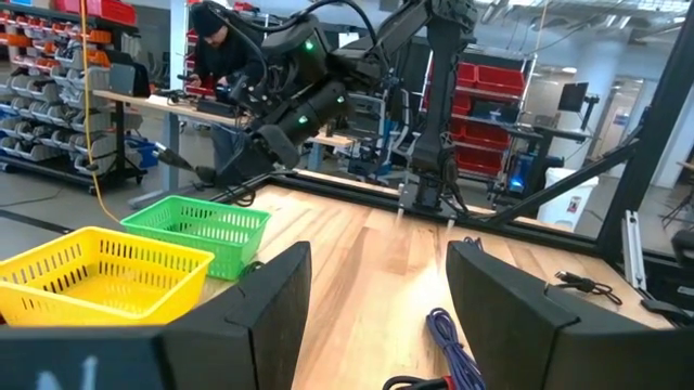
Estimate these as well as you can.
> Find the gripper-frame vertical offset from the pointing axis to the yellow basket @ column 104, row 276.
down by 0.16 metres
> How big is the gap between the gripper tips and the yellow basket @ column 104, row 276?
about 0.40 metres
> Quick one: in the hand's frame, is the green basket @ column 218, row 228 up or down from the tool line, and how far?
down by 0.16 metres
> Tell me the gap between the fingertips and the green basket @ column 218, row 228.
about 0.44 metres
